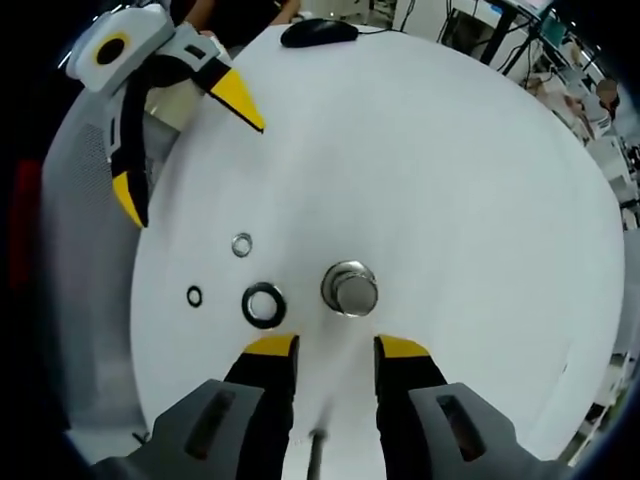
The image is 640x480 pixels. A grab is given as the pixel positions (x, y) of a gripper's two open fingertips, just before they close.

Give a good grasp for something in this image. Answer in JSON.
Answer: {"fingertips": [[324, 315], [379, 266]]}

